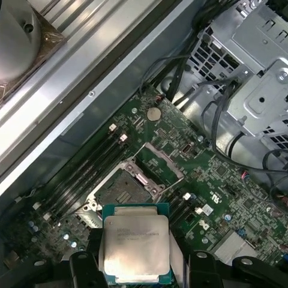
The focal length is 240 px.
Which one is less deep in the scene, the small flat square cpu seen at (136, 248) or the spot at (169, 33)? The small flat square cpu seen at (136, 248)
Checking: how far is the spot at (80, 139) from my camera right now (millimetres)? Roughly 300 millimetres
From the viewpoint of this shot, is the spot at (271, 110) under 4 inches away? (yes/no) No
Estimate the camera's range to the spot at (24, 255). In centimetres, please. Roughly 30.6 centimetres
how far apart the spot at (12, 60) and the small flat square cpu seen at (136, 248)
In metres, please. Roughly 0.302 metres
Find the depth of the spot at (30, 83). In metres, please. Roughly 0.356 metres
